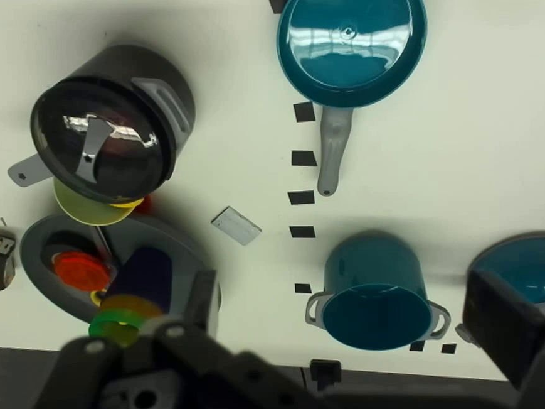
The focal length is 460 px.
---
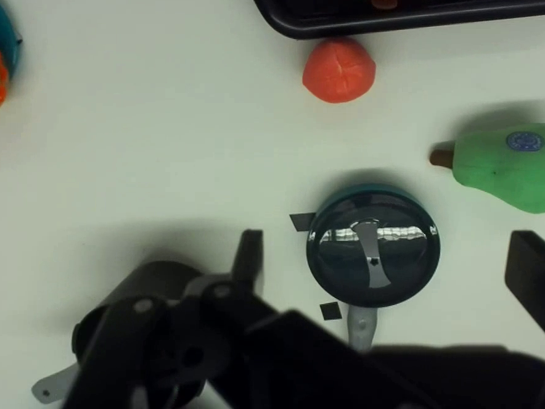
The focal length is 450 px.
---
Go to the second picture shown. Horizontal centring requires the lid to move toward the left.
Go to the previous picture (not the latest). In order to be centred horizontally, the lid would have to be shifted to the right.
